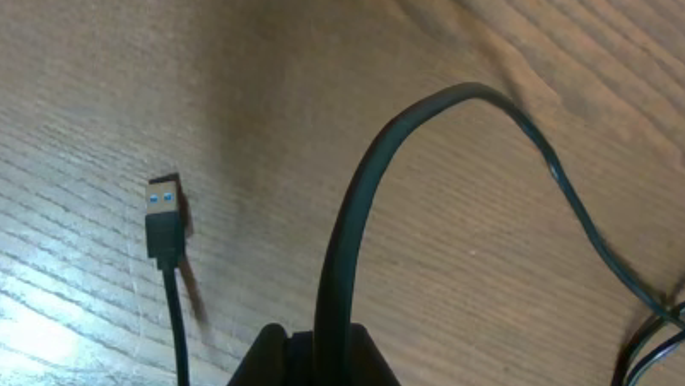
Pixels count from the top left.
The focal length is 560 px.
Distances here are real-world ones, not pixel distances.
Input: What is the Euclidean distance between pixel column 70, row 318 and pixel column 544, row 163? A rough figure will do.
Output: About 9 inches.
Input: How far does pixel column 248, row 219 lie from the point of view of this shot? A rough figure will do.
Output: About 9 inches.
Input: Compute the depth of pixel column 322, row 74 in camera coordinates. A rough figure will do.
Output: About 9 inches.
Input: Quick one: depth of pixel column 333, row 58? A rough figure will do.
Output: About 9 inches.
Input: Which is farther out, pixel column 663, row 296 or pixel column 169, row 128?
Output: Pixel column 663, row 296.
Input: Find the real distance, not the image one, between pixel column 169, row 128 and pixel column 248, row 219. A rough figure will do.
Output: About 2 inches.
